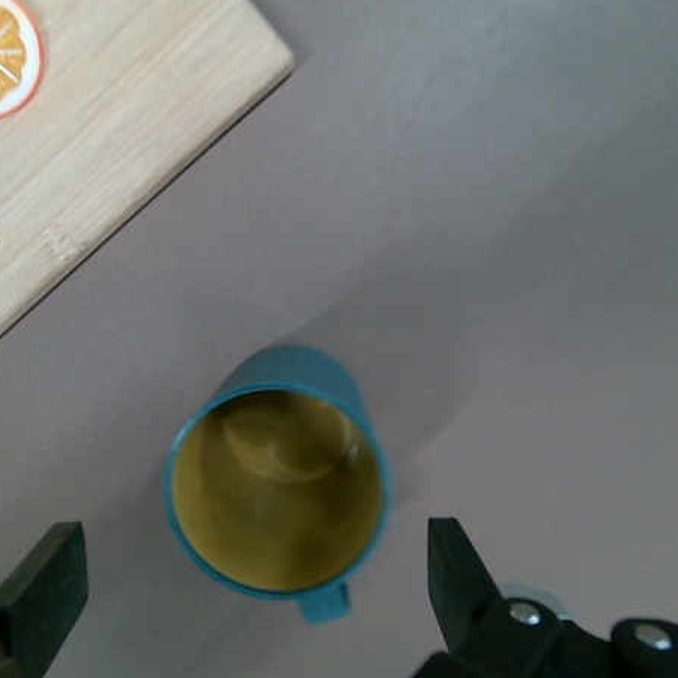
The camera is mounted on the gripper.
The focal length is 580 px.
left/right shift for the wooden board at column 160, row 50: Left by 5.1 cm
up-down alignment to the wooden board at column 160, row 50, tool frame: Up by 17.1 cm
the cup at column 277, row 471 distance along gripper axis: 13.4 cm
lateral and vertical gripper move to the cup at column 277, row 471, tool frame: Right by 0.3 cm, down by 3.4 cm
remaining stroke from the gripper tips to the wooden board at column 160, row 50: 12.5 cm
